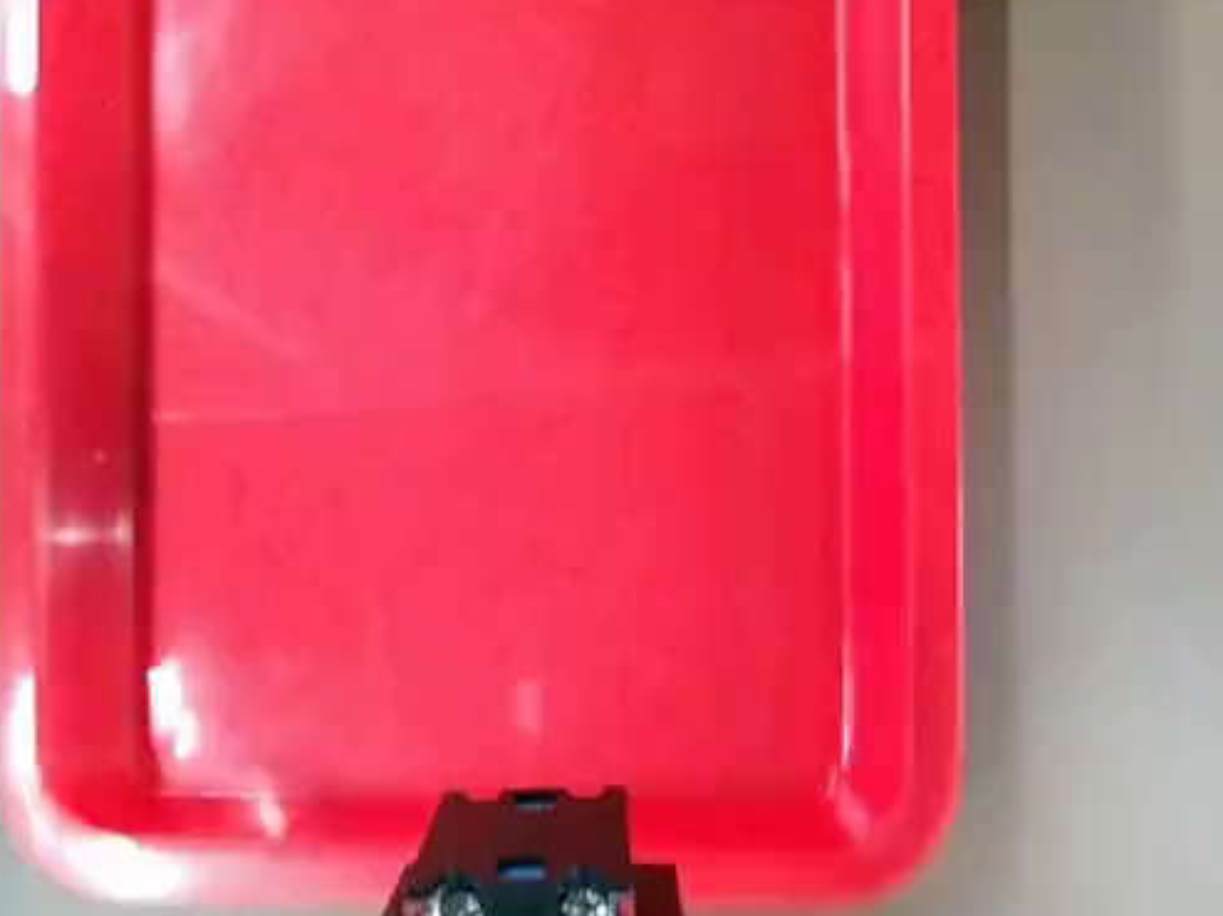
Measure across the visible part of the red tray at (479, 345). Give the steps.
Physical size ~ 25.9 cm
Edge pixels: (1, 438), (956, 438)
Size in the image = 956 - 1 = 955 px
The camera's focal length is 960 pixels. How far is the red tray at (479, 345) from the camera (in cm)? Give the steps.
Distance from the camera = focal length * physical size / size in the image = 960 * 25.9 / 955 = 26.0 cm
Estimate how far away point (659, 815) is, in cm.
27.2
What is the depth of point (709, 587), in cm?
27.5
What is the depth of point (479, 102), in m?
0.283
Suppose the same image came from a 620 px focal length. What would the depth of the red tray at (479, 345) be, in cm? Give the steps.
Distance from the camera = focal length * physical size / size in the image = 620 * 25.9 / 955 = 16.8 cm
